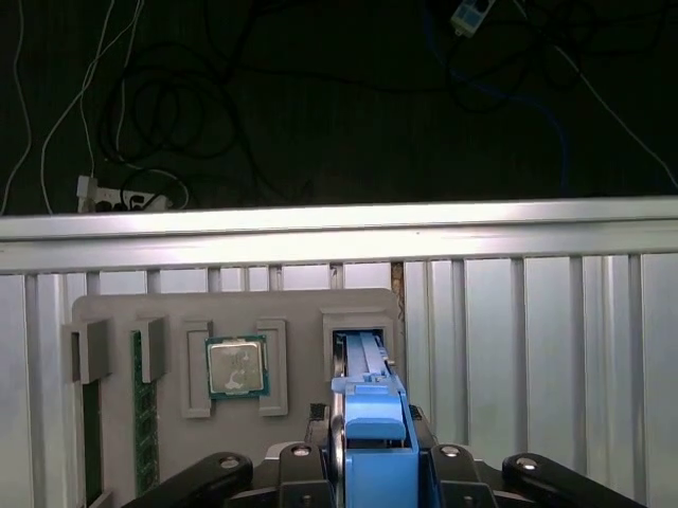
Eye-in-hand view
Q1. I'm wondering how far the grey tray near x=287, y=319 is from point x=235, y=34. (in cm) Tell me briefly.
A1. About 107.8 centimeters, straight-line.

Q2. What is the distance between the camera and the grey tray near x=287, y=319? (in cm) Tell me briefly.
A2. 26.8 centimeters or so.

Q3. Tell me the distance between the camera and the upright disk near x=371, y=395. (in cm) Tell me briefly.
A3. About 13.3 centimeters from the camera.

